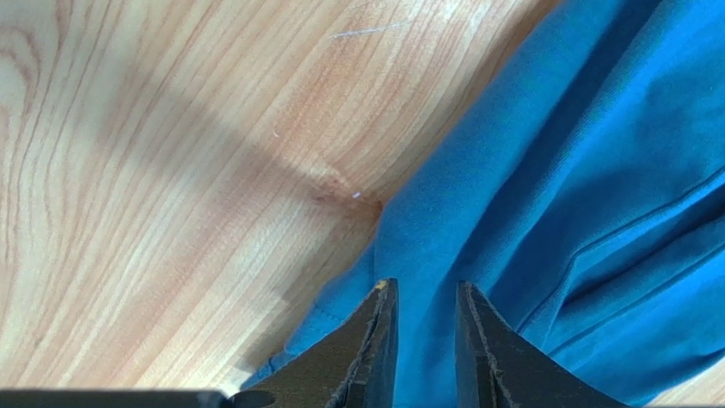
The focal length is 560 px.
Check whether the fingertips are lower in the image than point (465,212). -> Yes.
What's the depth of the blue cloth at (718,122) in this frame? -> 18 cm.
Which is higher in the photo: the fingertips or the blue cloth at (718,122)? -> The blue cloth at (718,122).
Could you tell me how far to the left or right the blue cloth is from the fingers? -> Right: 9 cm.
